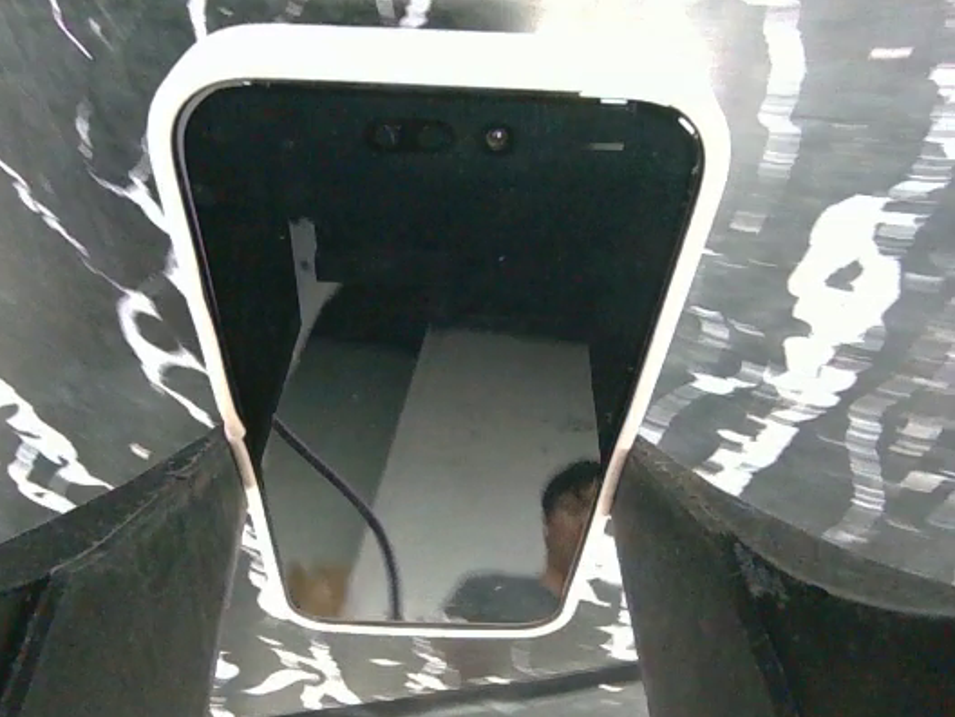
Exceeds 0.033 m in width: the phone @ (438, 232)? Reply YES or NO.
YES
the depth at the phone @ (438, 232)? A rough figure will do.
It's roughly 11 cm from the lens.
